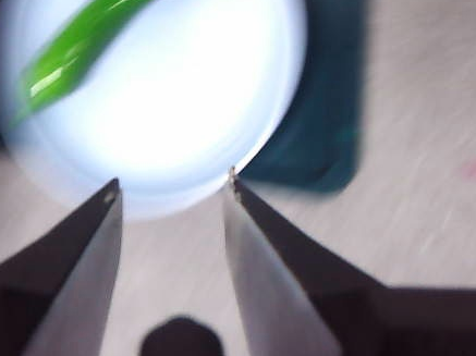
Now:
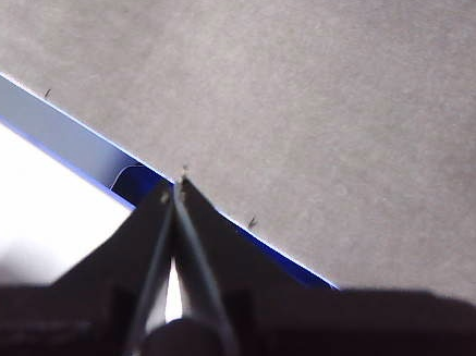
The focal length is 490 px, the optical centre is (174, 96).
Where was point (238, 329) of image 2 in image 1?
on the gripper
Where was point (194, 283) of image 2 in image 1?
on the gripper
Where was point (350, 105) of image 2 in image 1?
out of view
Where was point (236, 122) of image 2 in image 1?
out of view
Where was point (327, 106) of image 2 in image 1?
out of view
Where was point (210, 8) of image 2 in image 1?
hidden
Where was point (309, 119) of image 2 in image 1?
out of view
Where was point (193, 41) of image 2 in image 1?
hidden
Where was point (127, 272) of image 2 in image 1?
on the gripper
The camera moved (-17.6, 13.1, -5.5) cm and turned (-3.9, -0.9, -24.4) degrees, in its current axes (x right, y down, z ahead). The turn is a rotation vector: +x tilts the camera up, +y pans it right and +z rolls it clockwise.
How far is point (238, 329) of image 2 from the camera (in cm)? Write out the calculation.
Same point in image 1: it moves with the camera, so can't triangulate
Estimated depth ~ 6.6 cm
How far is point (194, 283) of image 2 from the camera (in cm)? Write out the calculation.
Same point in image 1: it moves with the camera, so can't triangulate
Estimated depth ~ 9.7 cm
